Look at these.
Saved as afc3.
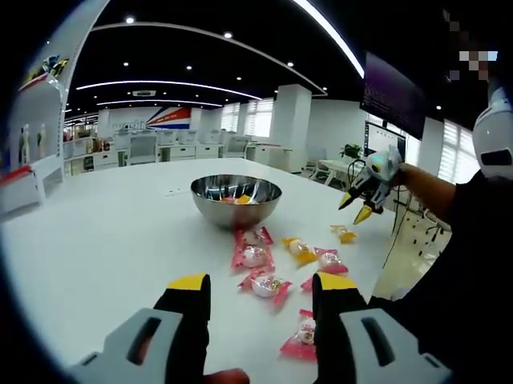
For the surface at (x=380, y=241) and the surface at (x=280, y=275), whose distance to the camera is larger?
the surface at (x=380, y=241)

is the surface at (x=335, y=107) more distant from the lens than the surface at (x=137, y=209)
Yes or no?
yes

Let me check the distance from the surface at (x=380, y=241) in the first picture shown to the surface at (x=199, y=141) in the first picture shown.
around 2.60 m

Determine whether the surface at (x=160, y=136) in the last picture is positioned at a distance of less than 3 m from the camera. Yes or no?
yes

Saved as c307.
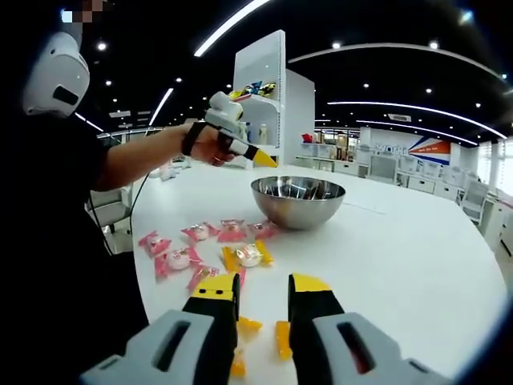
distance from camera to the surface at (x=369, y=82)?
around 2.90 m

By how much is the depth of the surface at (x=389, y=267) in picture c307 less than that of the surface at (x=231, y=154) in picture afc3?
2.61 m

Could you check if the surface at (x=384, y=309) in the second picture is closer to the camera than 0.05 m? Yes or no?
no

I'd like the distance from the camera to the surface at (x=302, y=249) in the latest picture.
around 0.28 m

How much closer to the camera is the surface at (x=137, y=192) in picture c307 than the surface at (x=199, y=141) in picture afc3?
1.83 m

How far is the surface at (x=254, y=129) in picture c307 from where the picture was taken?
around 1.39 m

